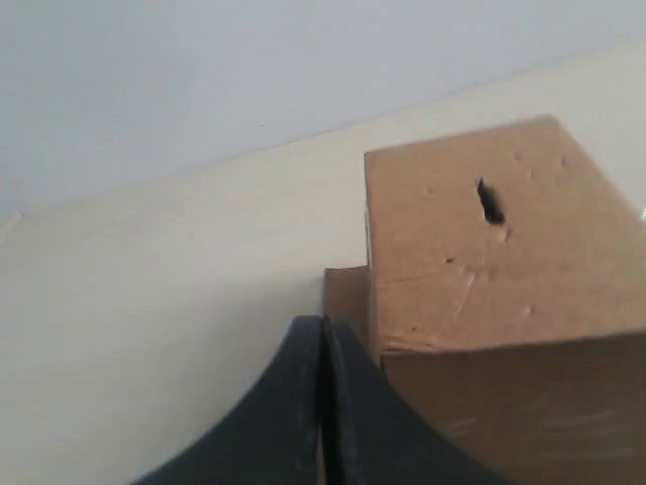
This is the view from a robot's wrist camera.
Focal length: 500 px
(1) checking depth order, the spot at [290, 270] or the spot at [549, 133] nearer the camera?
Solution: the spot at [549, 133]
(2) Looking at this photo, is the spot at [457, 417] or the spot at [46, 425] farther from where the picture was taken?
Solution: the spot at [46, 425]
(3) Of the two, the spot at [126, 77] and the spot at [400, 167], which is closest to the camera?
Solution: the spot at [400, 167]
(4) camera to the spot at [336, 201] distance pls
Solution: 53.0 cm
